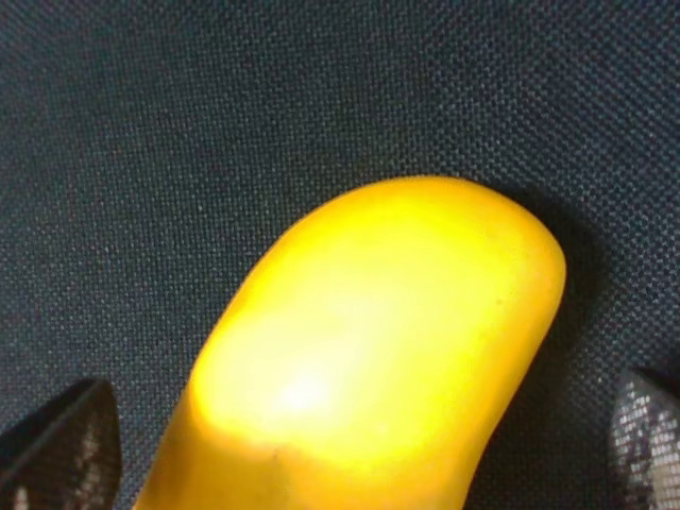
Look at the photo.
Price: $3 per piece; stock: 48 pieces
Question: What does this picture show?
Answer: It shows a close-up of a smooth, bright yellow rounded object against dark woven fabric, with dark gripper tips at the edges.

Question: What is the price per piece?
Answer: $3 per piece

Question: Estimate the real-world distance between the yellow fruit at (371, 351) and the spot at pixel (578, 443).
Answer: About 0.073 m

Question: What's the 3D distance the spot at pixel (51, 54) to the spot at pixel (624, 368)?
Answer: About 0.162 m

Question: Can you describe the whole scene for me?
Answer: A smooth, rounded yellow object, possibly a fruit such as a mango, extends up from the bottom of the view and looks very bright in the middle. Behind it is a dark woven fabric. Dark, blurry shapes that are probably gripper fingers show at the lower left and right edges.

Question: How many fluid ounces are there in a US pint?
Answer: There are 16 US fluid ounces in a US pint.

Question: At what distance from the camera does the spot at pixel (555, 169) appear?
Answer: About 0.151 m

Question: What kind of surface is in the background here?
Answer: It is a dark, woven fabric.

